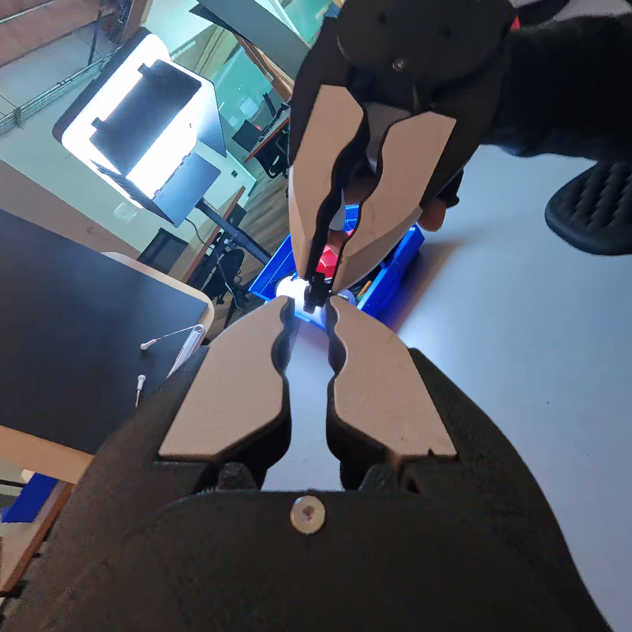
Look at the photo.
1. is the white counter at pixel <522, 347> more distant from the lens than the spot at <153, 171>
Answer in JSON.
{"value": false}
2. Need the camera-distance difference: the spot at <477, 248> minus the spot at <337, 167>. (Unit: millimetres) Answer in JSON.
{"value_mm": 257}
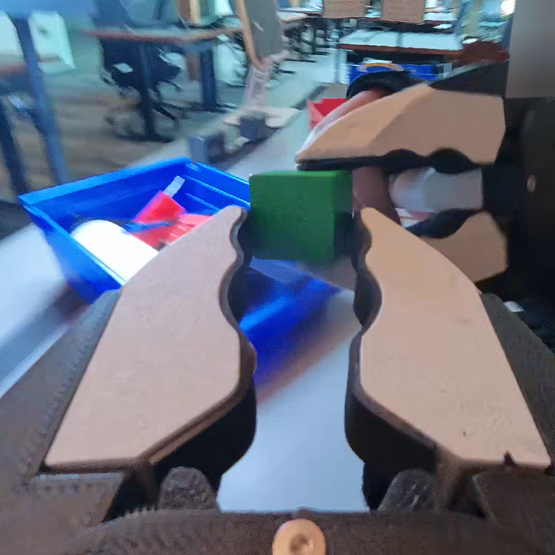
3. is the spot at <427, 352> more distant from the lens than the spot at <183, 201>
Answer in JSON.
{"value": false}
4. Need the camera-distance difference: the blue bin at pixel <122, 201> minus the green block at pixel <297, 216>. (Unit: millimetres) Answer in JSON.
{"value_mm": 451}
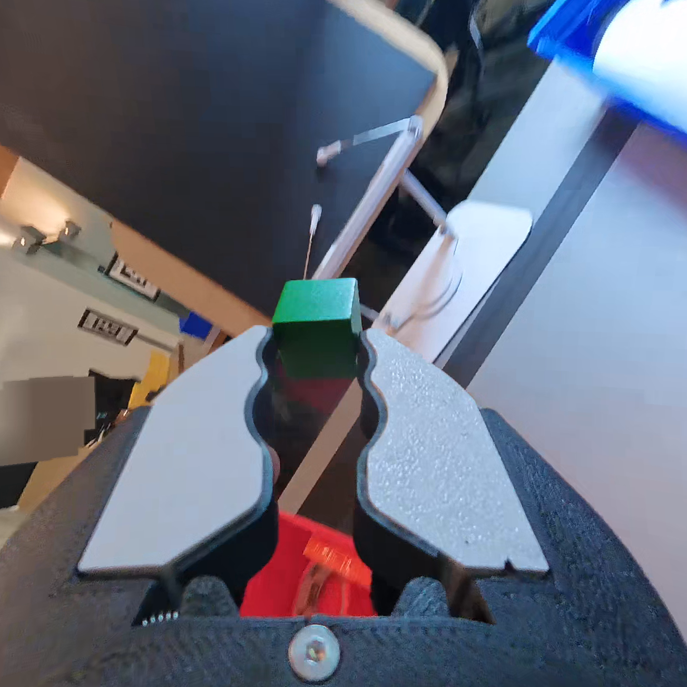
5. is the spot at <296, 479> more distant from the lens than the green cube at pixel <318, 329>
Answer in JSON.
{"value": true}
